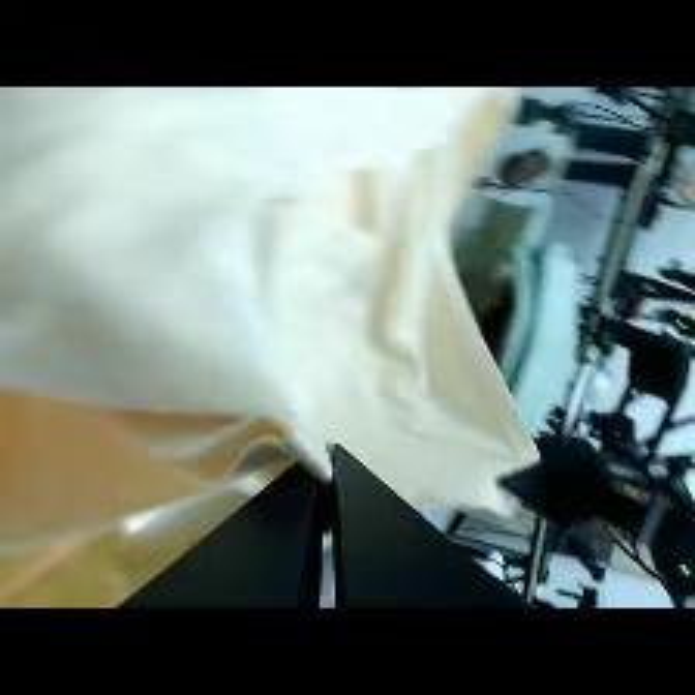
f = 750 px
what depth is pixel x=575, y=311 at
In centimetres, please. roughly 105.6 cm
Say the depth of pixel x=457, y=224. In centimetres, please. roughly 81.7 cm
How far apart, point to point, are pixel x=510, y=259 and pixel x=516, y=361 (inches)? roughly 5.1 in
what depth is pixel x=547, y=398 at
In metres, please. roughly 1.037 m
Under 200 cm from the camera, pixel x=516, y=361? yep
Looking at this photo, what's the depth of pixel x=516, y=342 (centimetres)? roughly 93.2 cm
